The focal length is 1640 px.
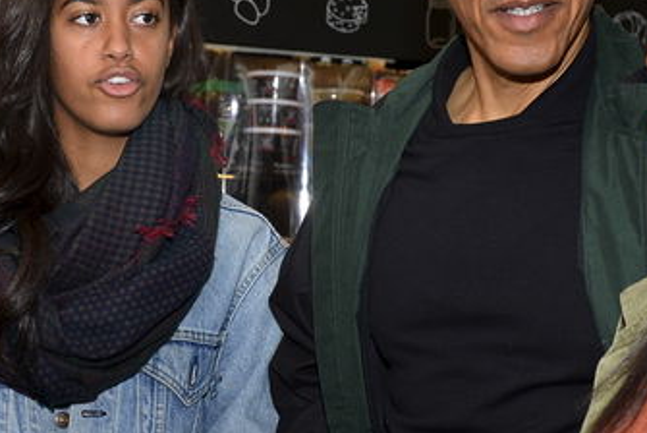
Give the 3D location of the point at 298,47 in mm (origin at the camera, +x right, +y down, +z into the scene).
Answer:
(-72, -492, 4821)

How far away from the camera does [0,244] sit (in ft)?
6.78

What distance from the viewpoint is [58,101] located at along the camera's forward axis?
7.04ft

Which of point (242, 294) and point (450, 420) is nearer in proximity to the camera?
point (450, 420)

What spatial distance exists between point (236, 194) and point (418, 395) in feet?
9.87

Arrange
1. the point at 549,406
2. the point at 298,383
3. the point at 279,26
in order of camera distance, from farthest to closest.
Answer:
the point at 279,26, the point at 298,383, the point at 549,406

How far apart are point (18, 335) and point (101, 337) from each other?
10 centimetres

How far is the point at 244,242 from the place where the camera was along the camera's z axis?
86.1 inches

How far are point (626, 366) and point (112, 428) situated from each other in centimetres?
80

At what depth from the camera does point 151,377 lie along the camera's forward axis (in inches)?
82.7

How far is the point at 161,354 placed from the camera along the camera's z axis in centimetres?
211

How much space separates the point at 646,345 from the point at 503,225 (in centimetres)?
36

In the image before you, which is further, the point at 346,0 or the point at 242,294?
the point at 346,0

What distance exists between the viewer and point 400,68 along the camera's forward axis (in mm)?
4997

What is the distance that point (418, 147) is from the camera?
199cm

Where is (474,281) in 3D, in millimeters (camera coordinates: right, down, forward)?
(167, 71, 1807)

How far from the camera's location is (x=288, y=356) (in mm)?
2058

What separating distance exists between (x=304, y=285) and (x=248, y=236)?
202mm

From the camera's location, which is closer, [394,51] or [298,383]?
[298,383]

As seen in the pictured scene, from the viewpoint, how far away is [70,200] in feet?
6.99

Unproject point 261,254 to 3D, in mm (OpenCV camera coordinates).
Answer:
(-82, 50, 2186)

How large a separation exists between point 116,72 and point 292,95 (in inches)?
111

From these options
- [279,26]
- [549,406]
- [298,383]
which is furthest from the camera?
[279,26]
